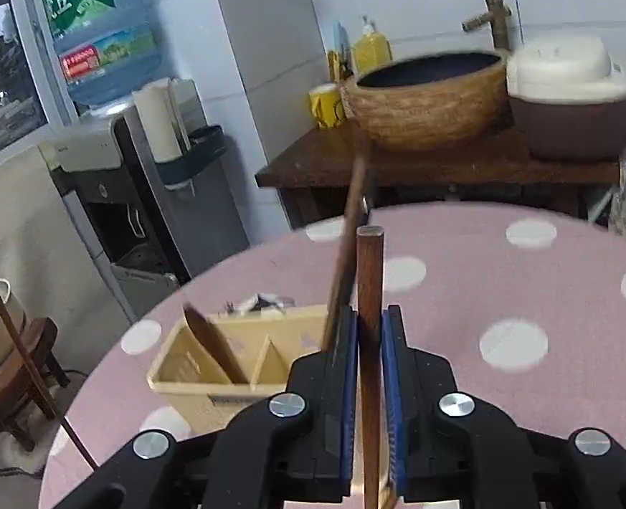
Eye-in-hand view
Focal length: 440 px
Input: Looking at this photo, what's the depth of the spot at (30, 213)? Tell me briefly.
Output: The depth is 101.5 centimetres.
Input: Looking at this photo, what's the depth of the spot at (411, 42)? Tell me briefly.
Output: The depth is 111.0 centimetres.
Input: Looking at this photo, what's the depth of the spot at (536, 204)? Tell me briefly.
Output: The depth is 78.4 centimetres.
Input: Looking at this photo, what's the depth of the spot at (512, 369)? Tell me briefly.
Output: The depth is 38.6 centimetres.
